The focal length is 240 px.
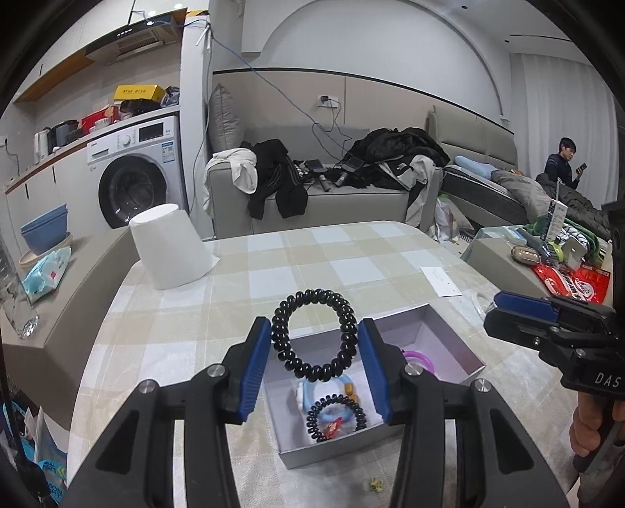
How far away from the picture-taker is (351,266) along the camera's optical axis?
41.5 cm

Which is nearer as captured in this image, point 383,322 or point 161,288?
point 383,322

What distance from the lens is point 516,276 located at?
0.33 metres

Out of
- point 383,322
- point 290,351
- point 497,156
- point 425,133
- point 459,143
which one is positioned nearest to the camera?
point 290,351

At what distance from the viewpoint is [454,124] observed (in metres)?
1.73

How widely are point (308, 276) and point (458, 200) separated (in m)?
1.95

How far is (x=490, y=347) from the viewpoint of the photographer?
245mm

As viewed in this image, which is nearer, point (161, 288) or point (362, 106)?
point (161, 288)

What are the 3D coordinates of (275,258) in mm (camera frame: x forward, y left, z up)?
(435, 67, 14)

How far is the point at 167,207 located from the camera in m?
0.35

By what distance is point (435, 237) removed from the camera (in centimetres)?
146.3

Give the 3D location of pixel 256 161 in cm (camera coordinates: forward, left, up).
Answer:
(107.5, 27.5, 51.2)

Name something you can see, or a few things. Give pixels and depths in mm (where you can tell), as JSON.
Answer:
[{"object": "checked tablecloth", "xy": [313, 254], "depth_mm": 450}, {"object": "white upturned cup", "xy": [170, 246], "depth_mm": 326}, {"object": "purple ring", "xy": [420, 358]}, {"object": "light blue ring", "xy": [307, 393]}, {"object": "paper slip", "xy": [441, 281], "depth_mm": 377}, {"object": "black bead bracelet", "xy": [315, 335]}]

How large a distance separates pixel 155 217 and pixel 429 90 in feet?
8.09

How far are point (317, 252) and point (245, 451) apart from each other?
36.0cm

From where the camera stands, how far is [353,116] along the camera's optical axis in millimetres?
1622

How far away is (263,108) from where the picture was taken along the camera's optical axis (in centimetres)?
142.2

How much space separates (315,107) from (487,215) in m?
1.57
